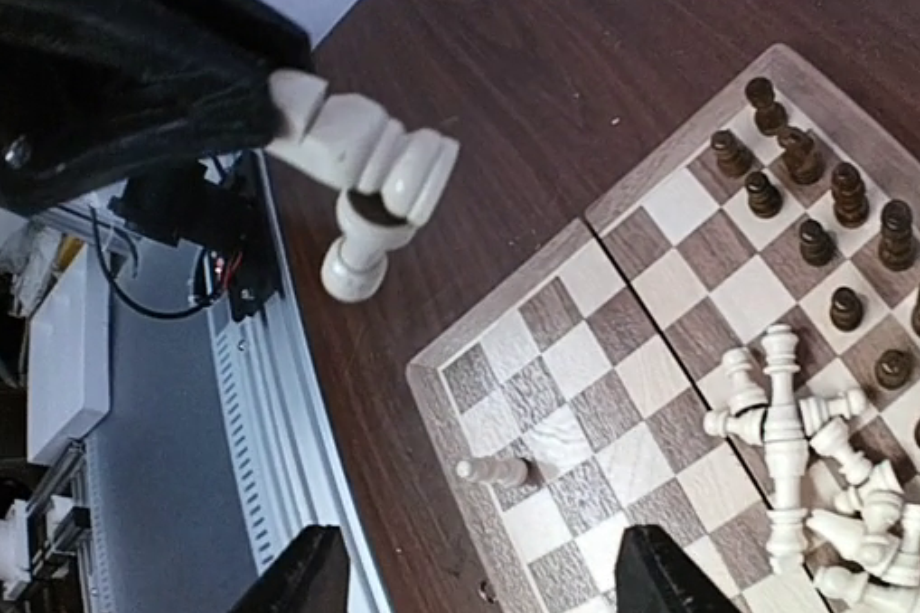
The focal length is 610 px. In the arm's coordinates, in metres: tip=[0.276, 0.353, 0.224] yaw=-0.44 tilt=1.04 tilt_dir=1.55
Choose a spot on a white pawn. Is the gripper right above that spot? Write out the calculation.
White pawn: pixel (481, 471)
Spot straight below the gripper: (727, 526)
Gap right in the picture ≈ -0.104 m
Gap up in the picture ≈ 0.035 m
Picture right, in the arm's axes = (cos(yaw), sin(yaw)) = (cos(-0.44), sin(-0.44)) = (0.905, -0.426)
Picture up, in the arm's axes = (-sin(yaw), cos(yaw)) = (0.426, 0.905)
Move = gap right × picture right + gap up × picture up = -0.104 × (0.905, -0.426) + 0.035 × (0.426, 0.905) = (-0.079, 0.076) m
Goal = tip + move = (0.276, 0.353) + (-0.079, 0.076) = (0.197, 0.429) m
Distance to move = √((-0.079)² + 0.076²) = 0.110 m
Lined up (within 0.02 m)? 0.110 ≥ 0.02, so no
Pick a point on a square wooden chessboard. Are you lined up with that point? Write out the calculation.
Square wooden chessboard: pixel (581, 371)
Spot straight below the gripper: (727, 526)
Gap right in the picture ≈ -0.064 m
Gap up in the picture ≈ 0.082 m
Picture right, in the arm's axes = (cos(yaw), sin(yaw)) = (cos(-0.44), sin(-0.44)) = (0.905, -0.426)
Picture up, in the arm's axes = (-sin(yaw), cos(yaw)) = (0.426, 0.905)
Move = gap right × picture right + gap up × picture up = -0.064 × (0.905, -0.426) + 0.082 × (0.426, 0.905) = (-0.023, 0.101) m
Goal = tip + move = (0.276, 0.353) + (-0.023, 0.101) = (0.253, 0.454) m
Distance to move = √((-0.023)² + 0.101²) = 0.104 m
Lined up (within 0.02 m)? 0.104 ≥ 0.02, so no
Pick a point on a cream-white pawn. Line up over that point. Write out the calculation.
Cream-white pawn: pixel (915, 606)
Spot straight below the gripper: (727, 526)
Gap right in the picture ≈ 0.076 m
Gap up in the picture ≈ -0.045 m
Picture right, in the arm's axes = (cos(yaw), sin(yaw)) = (cos(-0.44), sin(-0.44)) = (0.905, -0.426)
Picture up, in the arm's axes = (-sin(yaw), cos(yaw)) = (0.426, 0.905)
Move = gap right × picture right + gap up × picture up = 0.076 × (0.905, -0.426) + (-0.045) × (0.426, 0.905) = (0.050, -0.073) m
Goal = tip + move = (0.276, 0.353) + (0.050, -0.073) = (0.326, 0.280) m
Distance to move = √(0.050² + (-0.073)²) = 0.088 m
Lined up already (within 0.02 m)? 0.088 ≥ 0.02, so no
